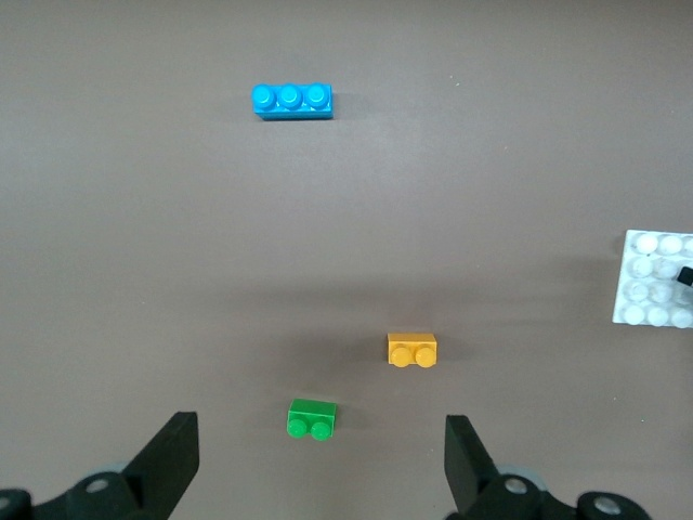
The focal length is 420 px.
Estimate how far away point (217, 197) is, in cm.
56.1
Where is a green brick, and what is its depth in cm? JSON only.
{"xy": [311, 417], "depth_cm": 56.3}
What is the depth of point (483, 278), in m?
0.57
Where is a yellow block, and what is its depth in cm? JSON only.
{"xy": [407, 347], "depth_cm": 54.5}
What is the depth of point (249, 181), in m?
0.56
